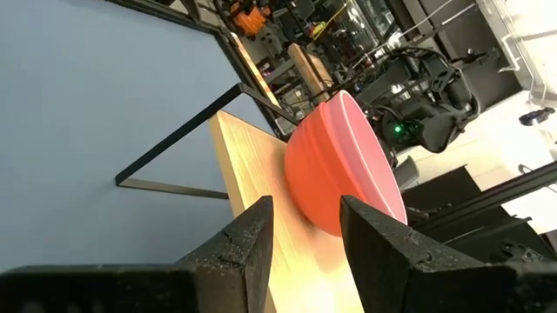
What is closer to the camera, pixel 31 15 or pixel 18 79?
pixel 18 79

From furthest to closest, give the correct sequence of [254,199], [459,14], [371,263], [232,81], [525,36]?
1. [459,14]
2. [525,36]
3. [232,81]
4. [254,199]
5. [371,263]

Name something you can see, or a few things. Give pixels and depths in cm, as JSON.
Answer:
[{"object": "pink bowl", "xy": [349, 165], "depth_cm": 23.9}]

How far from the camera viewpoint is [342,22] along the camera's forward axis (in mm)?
3658

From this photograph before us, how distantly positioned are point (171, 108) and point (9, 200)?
0.868ft

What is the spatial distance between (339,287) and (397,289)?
265mm

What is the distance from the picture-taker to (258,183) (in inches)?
10.13

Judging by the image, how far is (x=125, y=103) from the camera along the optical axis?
0.384 meters

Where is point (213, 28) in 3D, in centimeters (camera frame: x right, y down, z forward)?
(-18.3, -35.6, 76.2)

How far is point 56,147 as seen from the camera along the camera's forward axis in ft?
0.918

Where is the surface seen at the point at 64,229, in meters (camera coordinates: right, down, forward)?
(-0.195, 0.064, 0.252)

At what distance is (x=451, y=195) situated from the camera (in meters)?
3.472

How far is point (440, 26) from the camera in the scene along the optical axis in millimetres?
3917

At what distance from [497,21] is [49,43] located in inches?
192.77

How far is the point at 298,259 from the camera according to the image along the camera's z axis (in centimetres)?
25.6

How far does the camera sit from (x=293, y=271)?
0.788 ft

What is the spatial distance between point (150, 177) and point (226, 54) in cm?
52.8

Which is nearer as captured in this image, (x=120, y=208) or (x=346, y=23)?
(x=120, y=208)
